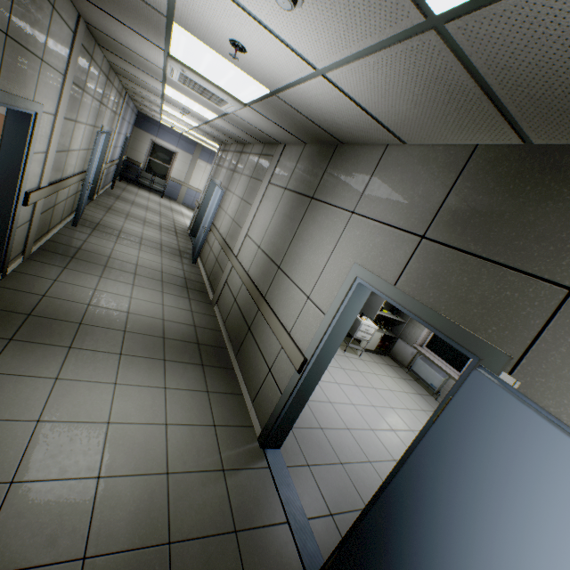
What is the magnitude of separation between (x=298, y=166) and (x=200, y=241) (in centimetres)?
397

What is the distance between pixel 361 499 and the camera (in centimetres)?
303

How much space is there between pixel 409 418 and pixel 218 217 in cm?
616

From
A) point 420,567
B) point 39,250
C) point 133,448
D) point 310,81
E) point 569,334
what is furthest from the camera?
point 39,250

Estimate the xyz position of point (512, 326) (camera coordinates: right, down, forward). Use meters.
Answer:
(1.21, 0.22, 1.51)

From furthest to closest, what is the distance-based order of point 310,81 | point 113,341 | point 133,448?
point 113,341
point 133,448
point 310,81

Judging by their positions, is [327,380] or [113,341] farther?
[327,380]

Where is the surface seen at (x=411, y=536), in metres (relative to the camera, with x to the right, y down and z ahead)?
(0.67, 1.35, 1.52)

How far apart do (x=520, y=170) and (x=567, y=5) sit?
3.16 feet

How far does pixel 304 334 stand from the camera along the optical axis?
118 inches

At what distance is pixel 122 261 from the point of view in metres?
5.72

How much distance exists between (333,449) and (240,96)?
14.7 feet

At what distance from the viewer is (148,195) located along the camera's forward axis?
13680 millimetres

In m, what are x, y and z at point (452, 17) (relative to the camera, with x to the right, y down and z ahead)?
(0.67, -1.06, 1.13)

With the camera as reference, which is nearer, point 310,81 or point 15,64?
point 310,81

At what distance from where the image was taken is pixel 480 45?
3.87 ft

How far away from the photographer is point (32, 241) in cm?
429

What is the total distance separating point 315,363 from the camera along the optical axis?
9.09 ft

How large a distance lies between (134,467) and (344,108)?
3.42 meters

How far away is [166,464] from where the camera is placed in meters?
2.44

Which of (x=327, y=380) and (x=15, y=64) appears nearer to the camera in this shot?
(x=15, y=64)

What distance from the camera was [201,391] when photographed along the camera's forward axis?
135 inches

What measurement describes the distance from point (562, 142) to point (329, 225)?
1912mm
